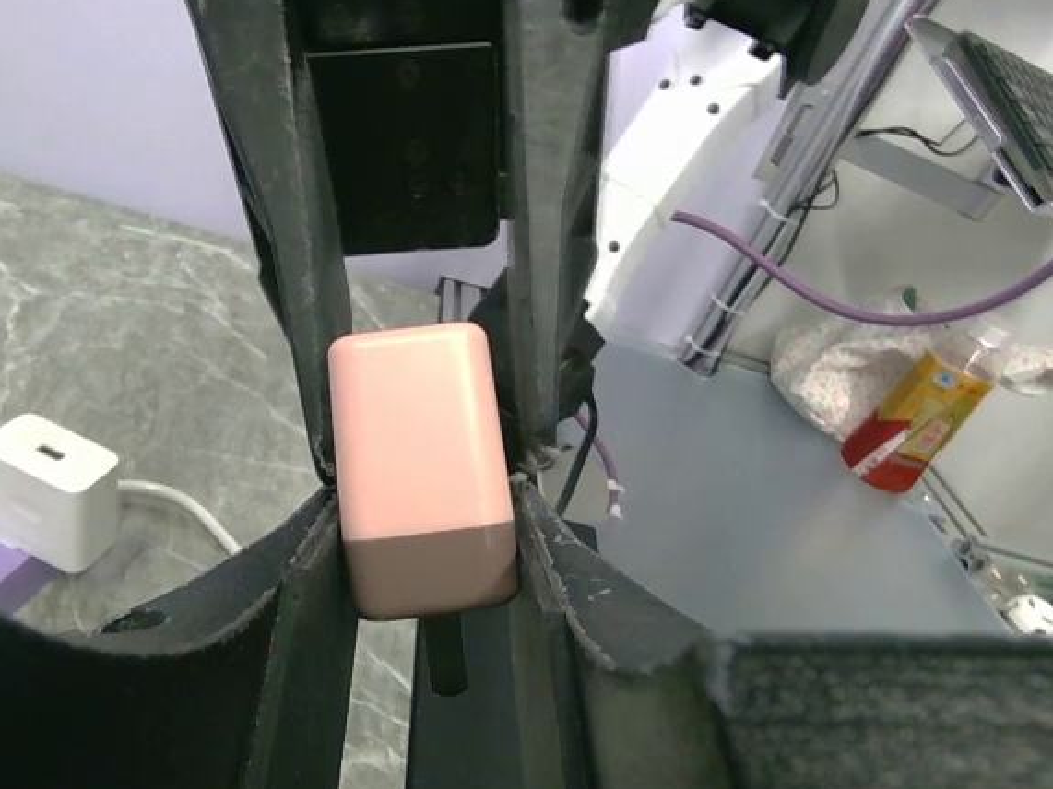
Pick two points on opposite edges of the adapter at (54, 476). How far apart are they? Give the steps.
Real span: about 6.1 cm
Endpoints: (20, 546), (75, 433)
Span in the image = sqrt((75 - 20)^2 + (546 - 433)^2) = 126 px
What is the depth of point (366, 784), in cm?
33.9
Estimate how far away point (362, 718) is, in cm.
36.5
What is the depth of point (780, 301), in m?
0.831
